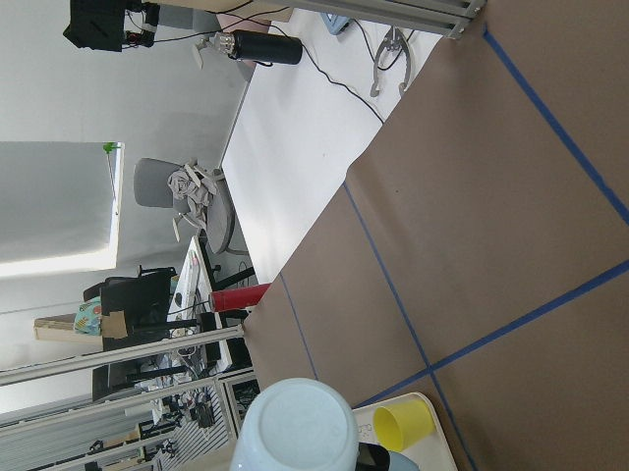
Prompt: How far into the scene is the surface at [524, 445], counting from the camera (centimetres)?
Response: 62.1 centimetres

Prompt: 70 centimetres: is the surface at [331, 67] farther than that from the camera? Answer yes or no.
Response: yes

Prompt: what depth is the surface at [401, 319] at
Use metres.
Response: 0.821 metres

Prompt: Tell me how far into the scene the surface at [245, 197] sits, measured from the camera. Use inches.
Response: 66.1 inches

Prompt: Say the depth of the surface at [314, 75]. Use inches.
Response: 46.8 inches

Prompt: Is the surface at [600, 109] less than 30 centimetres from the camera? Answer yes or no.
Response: no

